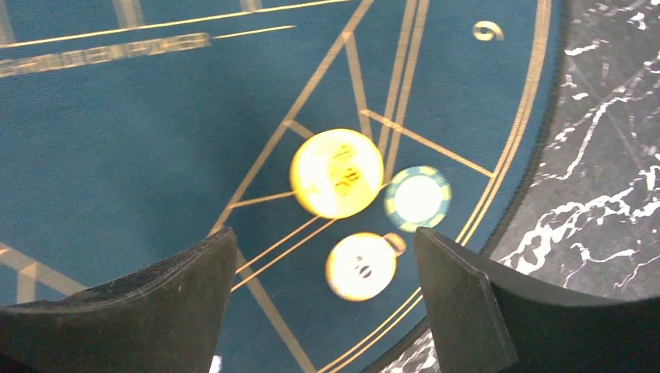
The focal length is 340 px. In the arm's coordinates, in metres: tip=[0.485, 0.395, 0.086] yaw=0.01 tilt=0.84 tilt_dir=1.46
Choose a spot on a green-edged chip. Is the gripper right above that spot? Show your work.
Green-edged chip: at (417, 198)
Spot straight below the gripper: (314, 219)
Error right in the picture ≈ 0.062 m
Error up in the picture ≈ 0.011 m
Picture right, in the arm's axes = (cos(yaw), sin(yaw)) = (cos(0.01), sin(0.01)) = (1.000, 0.010)
Picture up, in the arm's axes = (-sin(yaw), cos(yaw)) = (-0.010, 1.000)
Move = error right × picture right + error up × picture up = 0.062 × (1.000, 0.010) + 0.011 × (-0.010, 1.000) = (0.062, 0.012) m
New position = tip + move = (0.485, 0.395) + (0.062, 0.012) = (0.547, 0.407) m
Distance to move = √(0.062² + 0.012²) = 0.063 m
Lined up (within 0.02 m)? 0.063 ≥ 0.02, so no
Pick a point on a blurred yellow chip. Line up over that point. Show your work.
Blurred yellow chip: at (336, 173)
Spot straight below the gripper: (314, 219)
Error right in the picture ≈ 0.012 m
Error up in the picture ≈ 0.026 m
Picture right, in the arm's axes = (cos(yaw), sin(yaw)) = (cos(0.01), sin(0.01)) = (1.000, 0.010)
Picture up, in the arm's axes = (-sin(yaw), cos(yaw)) = (-0.010, 1.000)
Move = error right × picture right + error up × picture up = 0.012 × (1.000, 0.010) + 0.026 × (-0.010, 1.000) = (0.012, 0.026) m
New position = tip + move = (0.485, 0.395) + (0.012, 0.026) = (0.497, 0.421) m
Distance to move = √(0.012² + 0.026²) = 0.029 m
Lined up already (within 0.02 m)? 0.029 ≥ 0.02, so no
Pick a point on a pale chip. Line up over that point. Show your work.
Pale chip: at (362, 266)
Spot straight below the gripper: (314, 219)
Error right in the picture ≈ 0.029 m
Error up in the picture ≈ -0.030 m
Picture right, in the arm's axes = (cos(yaw), sin(yaw)) = (cos(0.01), sin(0.01)) = (1.000, 0.010)
Picture up, in the arm's axes = (-sin(yaw), cos(yaw)) = (-0.010, 1.000)
Move = error right × picture right + error up × picture up = 0.029 × (1.000, 0.010) + (-0.030) × (-0.010, 1.000) = (0.029, -0.030) m
New position = tip + move = (0.485, 0.395) + (0.029, -0.030) = (0.514, 0.365) m
Distance to move = √(0.029² + (-0.030)²) = 0.042 m
Lined up already (within 0.02 m)? 0.042 ≥ 0.02, so no
